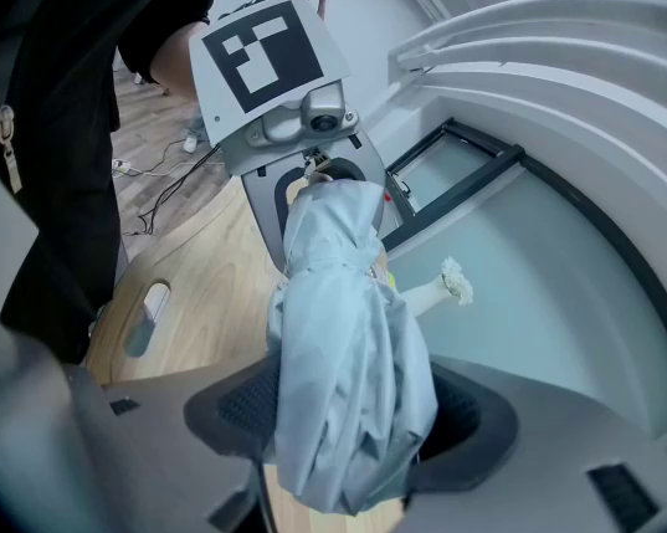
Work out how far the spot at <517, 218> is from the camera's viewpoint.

I'd say 73.0 cm.

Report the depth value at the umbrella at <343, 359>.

I'd estimate 8.7 cm.

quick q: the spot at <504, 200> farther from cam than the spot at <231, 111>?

yes

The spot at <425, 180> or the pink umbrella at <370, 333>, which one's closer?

I don't see the pink umbrella anywhere in the frame.

